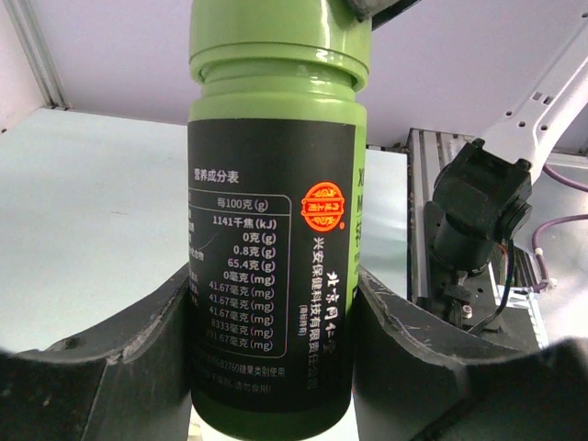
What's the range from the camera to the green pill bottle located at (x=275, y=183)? 9.2 cm.
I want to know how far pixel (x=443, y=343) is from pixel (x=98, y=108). 90.9 cm.
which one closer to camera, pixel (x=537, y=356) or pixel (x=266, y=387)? Pixel (x=537, y=356).
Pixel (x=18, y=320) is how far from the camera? 41.0 cm.
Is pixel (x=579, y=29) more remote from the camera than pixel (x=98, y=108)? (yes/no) No.
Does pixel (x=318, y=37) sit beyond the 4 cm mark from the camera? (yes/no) Yes.
